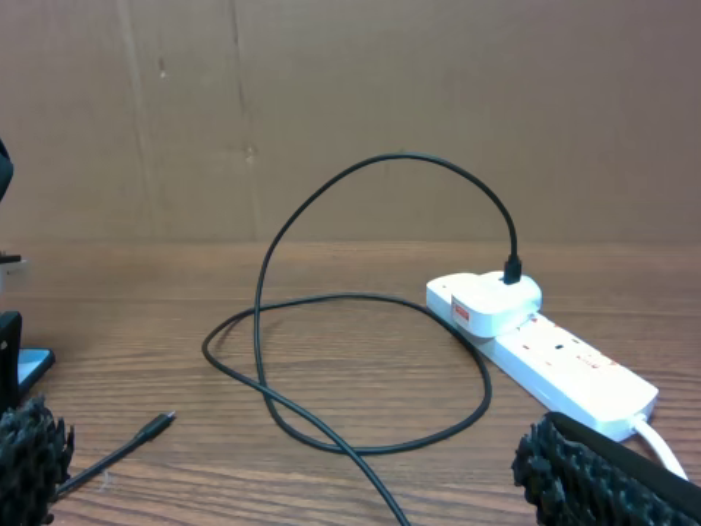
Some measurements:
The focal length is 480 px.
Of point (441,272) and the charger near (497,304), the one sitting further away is point (441,272).
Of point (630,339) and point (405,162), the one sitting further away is point (405,162).
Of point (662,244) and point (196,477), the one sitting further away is point (662,244).
